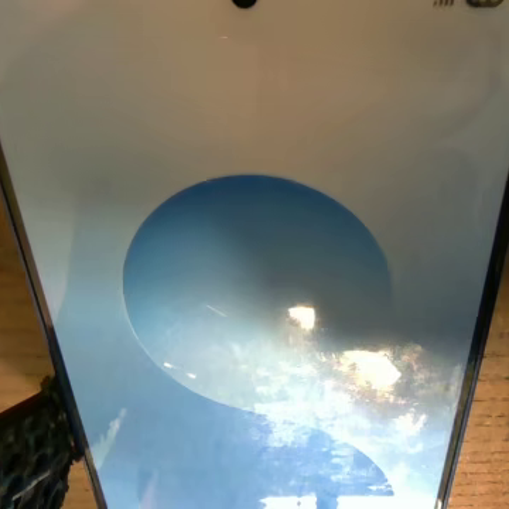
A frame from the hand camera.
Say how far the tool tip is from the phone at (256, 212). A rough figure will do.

0.05 meters

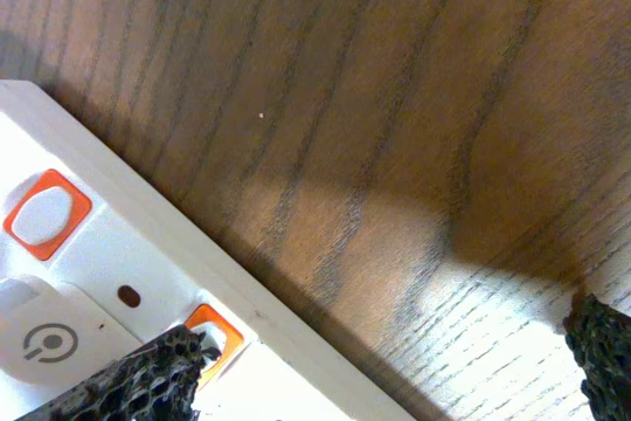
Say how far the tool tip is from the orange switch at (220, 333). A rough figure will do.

0.04 meters

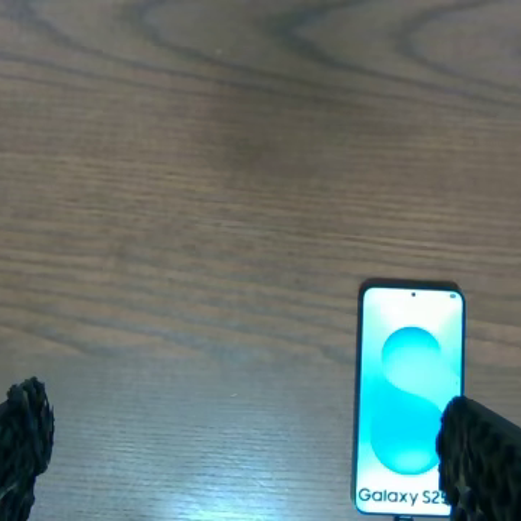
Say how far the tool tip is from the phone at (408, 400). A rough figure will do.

0.27 meters

